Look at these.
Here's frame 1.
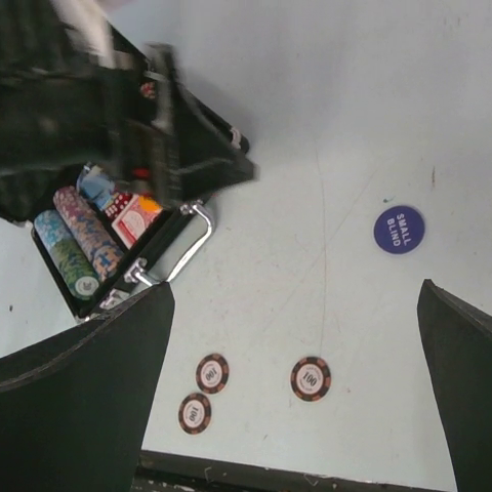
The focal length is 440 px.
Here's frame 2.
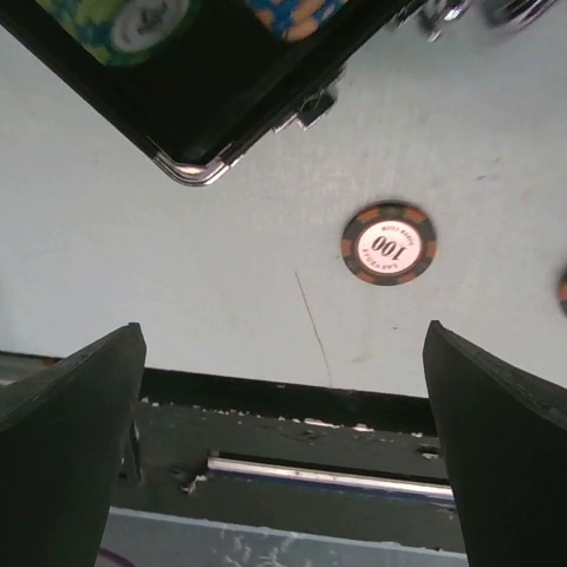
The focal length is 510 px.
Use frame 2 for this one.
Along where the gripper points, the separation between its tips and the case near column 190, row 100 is 2.6 inches.
